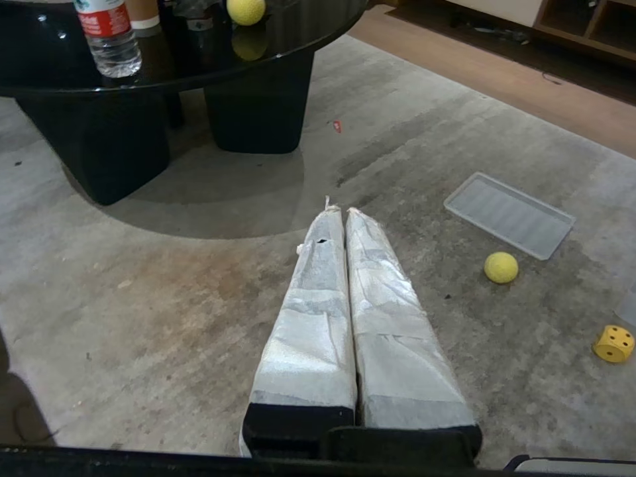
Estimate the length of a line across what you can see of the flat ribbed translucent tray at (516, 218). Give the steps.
Actual span ~ 27.2 cm
Endpoints: (457, 189), (561, 241)
Span in pixels = sqrt((561 - 457)**2 + (241 - 189)**2) = 116 px
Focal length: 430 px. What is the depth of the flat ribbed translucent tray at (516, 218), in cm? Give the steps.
Depth = focal length * actual span / span in pixels = 430 * 27.2 / 116 = 100.8 cm
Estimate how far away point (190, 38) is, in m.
0.760
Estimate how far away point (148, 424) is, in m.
0.733
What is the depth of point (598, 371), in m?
0.790
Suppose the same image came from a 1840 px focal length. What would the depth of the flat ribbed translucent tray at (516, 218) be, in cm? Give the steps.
Depth = focal length * actual span / span in pixels = 1840 * 27.2 / 116 = 431.4 cm
